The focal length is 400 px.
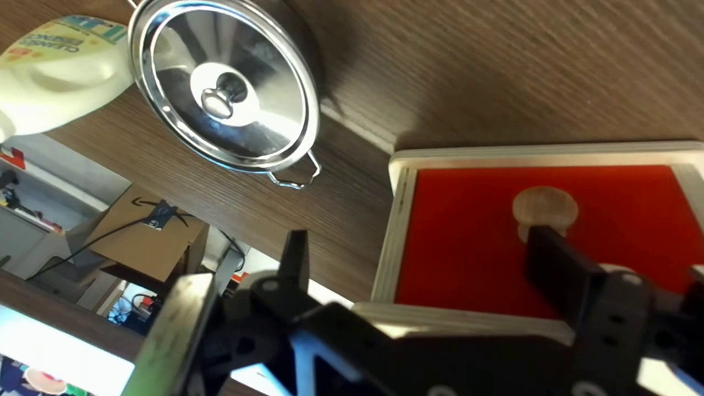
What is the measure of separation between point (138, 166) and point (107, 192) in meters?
1.365

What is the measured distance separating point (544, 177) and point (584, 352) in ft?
0.437

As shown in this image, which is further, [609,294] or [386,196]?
[386,196]

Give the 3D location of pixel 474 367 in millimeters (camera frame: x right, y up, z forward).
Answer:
(26, -36, 86)

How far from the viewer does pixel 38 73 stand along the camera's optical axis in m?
0.188

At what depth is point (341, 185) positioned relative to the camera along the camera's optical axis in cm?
27.3

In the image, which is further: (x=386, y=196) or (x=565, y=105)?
(x=386, y=196)

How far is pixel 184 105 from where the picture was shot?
0.707 feet

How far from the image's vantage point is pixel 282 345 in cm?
10.7

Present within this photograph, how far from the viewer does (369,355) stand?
0.082 meters

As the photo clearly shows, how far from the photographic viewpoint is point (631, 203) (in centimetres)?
17.6

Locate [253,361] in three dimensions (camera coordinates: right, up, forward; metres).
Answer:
(-0.026, -0.043, 0.106)

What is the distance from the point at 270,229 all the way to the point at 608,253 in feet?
0.785

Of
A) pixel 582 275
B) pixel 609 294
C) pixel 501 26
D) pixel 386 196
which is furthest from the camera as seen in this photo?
pixel 386 196

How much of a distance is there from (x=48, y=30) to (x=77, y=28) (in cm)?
1.4

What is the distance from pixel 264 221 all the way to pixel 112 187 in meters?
1.372

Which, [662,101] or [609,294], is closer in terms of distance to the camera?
[609,294]

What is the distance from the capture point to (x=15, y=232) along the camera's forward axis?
1.586 metres

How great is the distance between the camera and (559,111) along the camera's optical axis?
0.641 ft

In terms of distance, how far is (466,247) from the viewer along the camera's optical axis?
18.1 cm

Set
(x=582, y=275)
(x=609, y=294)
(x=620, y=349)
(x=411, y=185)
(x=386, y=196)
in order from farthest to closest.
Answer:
(x=386, y=196)
(x=411, y=185)
(x=582, y=275)
(x=609, y=294)
(x=620, y=349)

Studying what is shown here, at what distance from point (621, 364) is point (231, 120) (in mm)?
194

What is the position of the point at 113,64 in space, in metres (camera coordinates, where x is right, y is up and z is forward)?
(-0.119, 0.067, 0.201)
